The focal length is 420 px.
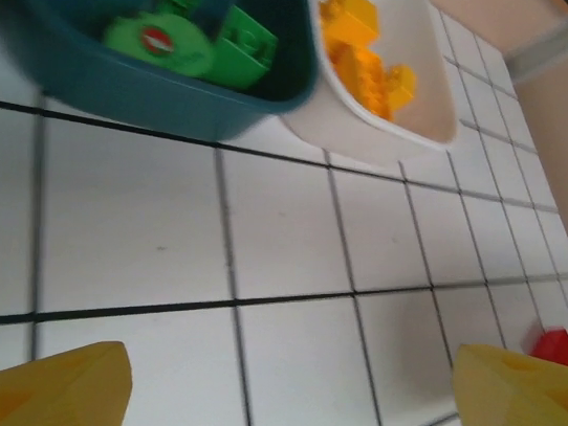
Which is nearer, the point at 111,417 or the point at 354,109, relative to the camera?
the point at 111,417

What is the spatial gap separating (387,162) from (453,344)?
0.544ft

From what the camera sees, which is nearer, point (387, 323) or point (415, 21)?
point (387, 323)

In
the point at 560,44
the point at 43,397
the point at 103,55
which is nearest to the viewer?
the point at 43,397

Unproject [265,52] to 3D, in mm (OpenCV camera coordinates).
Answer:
(-11, -100, 259)

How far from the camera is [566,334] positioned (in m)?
0.441

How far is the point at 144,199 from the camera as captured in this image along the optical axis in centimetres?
22.3

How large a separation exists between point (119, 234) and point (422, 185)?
0.298 meters

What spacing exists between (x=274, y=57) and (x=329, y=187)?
0.343ft

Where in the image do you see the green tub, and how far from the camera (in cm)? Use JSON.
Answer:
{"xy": [161, 94], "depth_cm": 19.2}

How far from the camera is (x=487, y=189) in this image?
1.629 feet

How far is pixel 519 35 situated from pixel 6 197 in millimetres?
780

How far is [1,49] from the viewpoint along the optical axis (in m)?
0.202

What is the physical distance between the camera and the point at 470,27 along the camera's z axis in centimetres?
65.0

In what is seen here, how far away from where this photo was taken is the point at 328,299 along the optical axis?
0.922ft

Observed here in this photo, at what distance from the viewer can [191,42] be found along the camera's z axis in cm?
23.4

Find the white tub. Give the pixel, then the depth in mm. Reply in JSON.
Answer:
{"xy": [413, 116], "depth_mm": 377}

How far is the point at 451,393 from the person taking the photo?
1.077ft

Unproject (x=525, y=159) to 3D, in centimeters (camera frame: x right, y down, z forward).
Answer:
(36.3, -8.0, 61.8)
